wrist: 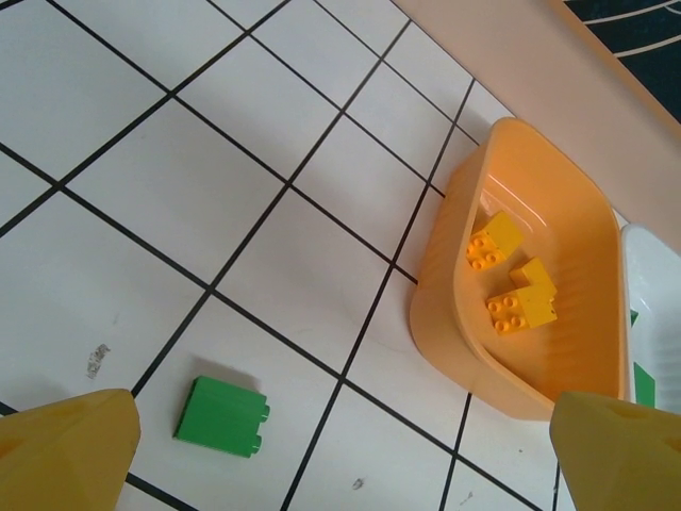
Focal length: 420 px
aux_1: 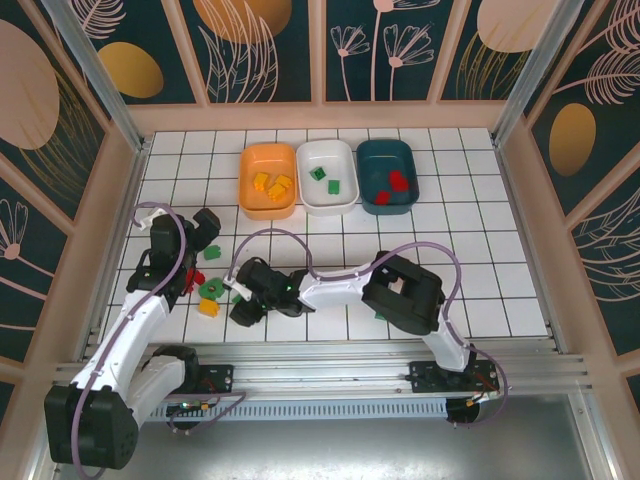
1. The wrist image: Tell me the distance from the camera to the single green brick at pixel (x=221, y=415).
about 212 millimetres
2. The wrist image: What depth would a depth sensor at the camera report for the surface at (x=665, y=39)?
about 398 millimetres
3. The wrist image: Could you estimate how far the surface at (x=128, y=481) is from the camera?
about 196 millimetres
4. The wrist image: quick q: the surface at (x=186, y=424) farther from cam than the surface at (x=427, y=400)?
no
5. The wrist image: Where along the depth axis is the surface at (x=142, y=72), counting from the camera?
about 281 millimetres
